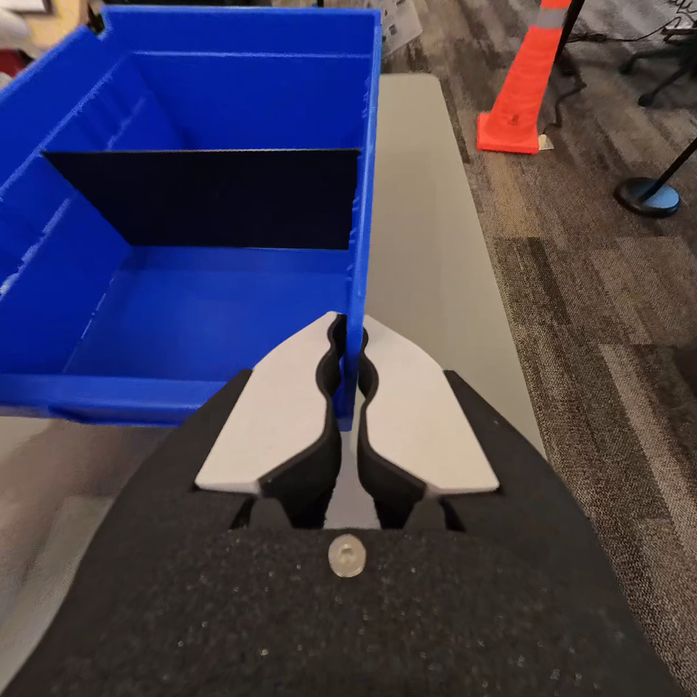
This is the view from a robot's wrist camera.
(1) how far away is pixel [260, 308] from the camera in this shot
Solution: Its depth is about 22.0 centimetres.
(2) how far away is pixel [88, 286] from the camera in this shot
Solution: Its depth is about 22.0 centimetres.
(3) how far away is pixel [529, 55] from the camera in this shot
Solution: Its depth is about 126.9 centimetres.
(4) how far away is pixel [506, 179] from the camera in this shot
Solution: Its depth is about 141.3 centimetres.
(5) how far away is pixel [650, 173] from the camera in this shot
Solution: Its depth is about 140.0 centimetres.
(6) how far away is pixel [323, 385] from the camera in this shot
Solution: Its depth is about 9.3 centimetres.
